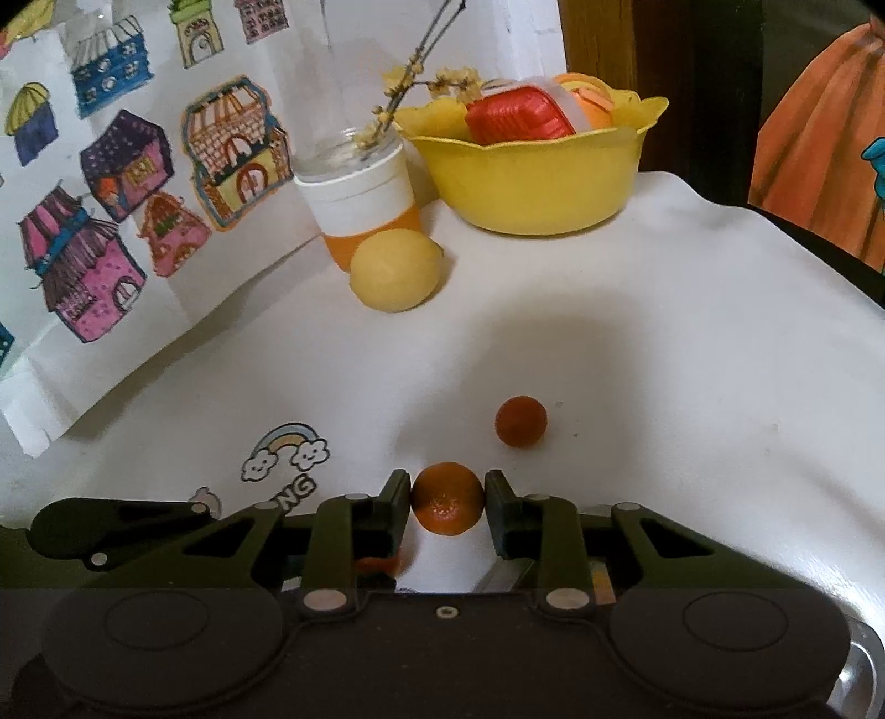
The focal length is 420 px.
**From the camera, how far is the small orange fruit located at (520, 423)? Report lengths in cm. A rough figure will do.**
About 19 cm.

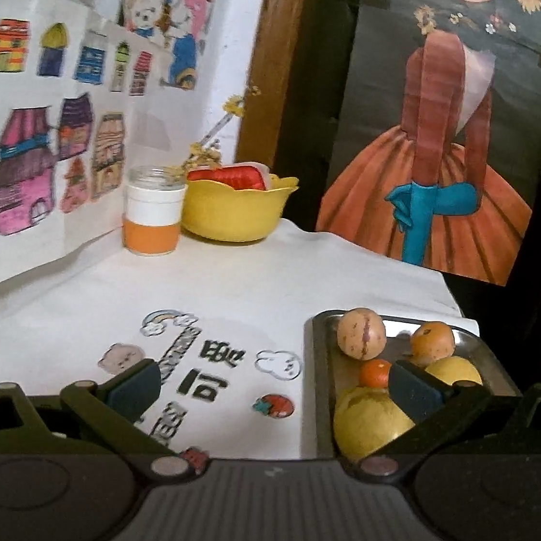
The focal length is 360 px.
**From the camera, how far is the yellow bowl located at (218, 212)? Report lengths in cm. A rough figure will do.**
About 50 cm.

